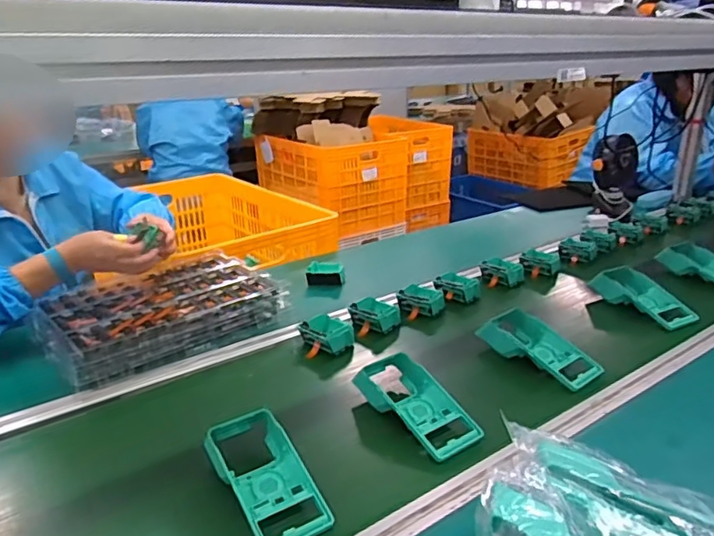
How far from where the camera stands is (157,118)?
2.533 meters

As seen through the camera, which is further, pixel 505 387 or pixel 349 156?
pixel 349 156

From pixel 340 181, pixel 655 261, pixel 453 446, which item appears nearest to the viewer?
pixel 453 446

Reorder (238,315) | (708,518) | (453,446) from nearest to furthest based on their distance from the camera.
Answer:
(708,518) → (453,446) → (238,315)

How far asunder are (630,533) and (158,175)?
99.94 inches

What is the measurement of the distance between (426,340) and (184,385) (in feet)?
1.346

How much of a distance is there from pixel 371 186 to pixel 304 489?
2.051 meters

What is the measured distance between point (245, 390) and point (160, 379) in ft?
0.446

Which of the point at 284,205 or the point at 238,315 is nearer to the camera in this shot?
the point at 238,315

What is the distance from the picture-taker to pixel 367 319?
100.1cm

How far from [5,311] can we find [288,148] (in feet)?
6.127

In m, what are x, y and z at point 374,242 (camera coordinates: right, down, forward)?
(0.082, -0.119, 2.663)

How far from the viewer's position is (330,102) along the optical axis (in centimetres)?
272.4

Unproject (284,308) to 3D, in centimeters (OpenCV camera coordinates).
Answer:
(-13.4, 7.4, 104.7)

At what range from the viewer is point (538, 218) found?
6.123ft

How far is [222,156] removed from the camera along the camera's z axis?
2.662 m

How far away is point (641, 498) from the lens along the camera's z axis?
0.514 meters

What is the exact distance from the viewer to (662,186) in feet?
6.056

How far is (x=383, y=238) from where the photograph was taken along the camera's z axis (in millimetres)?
2694

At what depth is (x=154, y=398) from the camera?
82.9cm

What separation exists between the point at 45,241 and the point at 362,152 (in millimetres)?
1703

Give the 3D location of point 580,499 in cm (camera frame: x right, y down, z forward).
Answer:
(20.5, 21.3, 52.2)

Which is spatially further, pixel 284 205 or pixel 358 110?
pixel 358 110
